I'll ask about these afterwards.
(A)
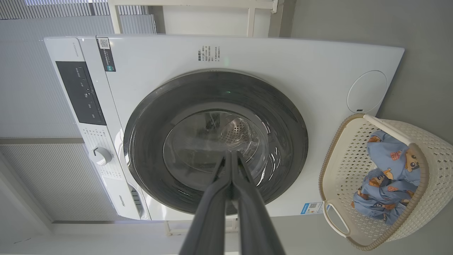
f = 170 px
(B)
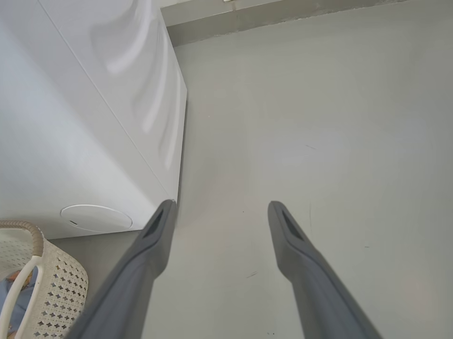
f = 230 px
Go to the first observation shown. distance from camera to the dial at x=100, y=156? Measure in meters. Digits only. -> 0.458
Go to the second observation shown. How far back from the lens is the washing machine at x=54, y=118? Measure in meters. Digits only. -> 0.195
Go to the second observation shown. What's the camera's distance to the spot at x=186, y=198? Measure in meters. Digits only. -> 0.438
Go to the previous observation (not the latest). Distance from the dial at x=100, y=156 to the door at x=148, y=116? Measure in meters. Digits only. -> 0.215
